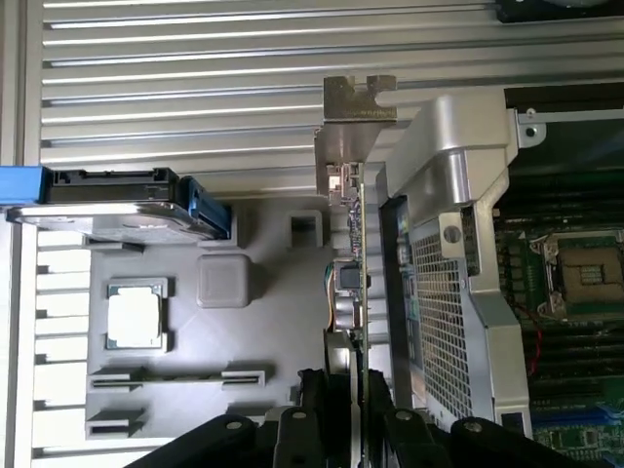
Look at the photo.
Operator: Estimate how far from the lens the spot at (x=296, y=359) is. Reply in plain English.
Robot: The spot at (x=296, y=359) lies at roughly 33.7cm from the camera.
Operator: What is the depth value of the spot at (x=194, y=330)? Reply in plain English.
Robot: The camera is separated from the spot at (x=194, y=330) by 33.9cm.
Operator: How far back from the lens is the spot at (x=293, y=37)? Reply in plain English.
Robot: In this image, the depth of the spot at (x=293, y=37) is roughly 38.0cm.
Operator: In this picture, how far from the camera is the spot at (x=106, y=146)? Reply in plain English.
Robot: The range from the camera to the spot at (x=106, y=146) is 36.7cm.
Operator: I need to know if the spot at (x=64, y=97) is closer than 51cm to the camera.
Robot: yes
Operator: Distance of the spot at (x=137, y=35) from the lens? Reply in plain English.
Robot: The estimated depth of the spot at (x=137, y=35) from the camera is 37.9cm.
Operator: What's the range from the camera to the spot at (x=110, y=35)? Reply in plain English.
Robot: The photo places the spot at (x=110, y=35) at a depth of 38.0cm.
